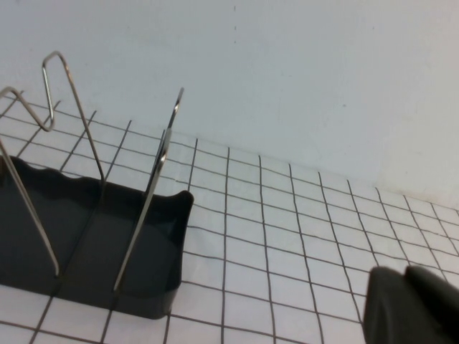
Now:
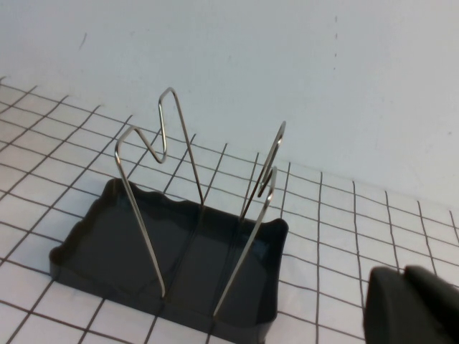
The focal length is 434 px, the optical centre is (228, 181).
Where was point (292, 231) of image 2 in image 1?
[199, 205]
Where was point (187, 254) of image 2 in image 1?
[87, 232]
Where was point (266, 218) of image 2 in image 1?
[172, 192]
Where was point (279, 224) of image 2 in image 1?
[185, 196]
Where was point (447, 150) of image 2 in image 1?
[342, 122]
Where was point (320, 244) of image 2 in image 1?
[228, 215]
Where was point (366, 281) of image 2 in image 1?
[271, 247]
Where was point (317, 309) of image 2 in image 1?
[224, 277]
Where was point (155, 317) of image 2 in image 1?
[51, 297]
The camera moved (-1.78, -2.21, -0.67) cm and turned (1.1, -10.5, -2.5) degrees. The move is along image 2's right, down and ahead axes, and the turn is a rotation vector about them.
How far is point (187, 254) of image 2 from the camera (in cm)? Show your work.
Match in image 1: (87, 232)
Lens distortion: small
Corrected for the turn = (87, 232) rotated by (-1.1, 10.5, 2.5) degrees = (168, 234)
Shift in y = 234 - 254 = -20 px
Pixels from centre = 234 - 181 = 53 px
Depth = (focal length * move down - pixels from centre * move ahead) / shift = (434 * (-2.21) - 53 * (-0.67)) / (-20) = (-959.14 - (-35.51)) / (-20) = -923.63 / (-20) = 46.2 cm
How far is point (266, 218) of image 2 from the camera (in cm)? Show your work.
Match in image 1: (172, 192)
Lens distortion: small
Corrected for the turn = (172, 192) rotated by (-1.1, 10.5, 2.5) degrees = (251, 200)
Shift in y = 200 - 218 = -18 px
Pixels from centre = 200 - 181 = 19 px
Depth = (focal length * move down - pixels from centre * move ahead) / shift = (434 * (-2.21) - 19 * (-0.67)) / (-18) = (-959.14 - (-12.73)) / (-18) = -946.41 / (-18) = 52.6 cm
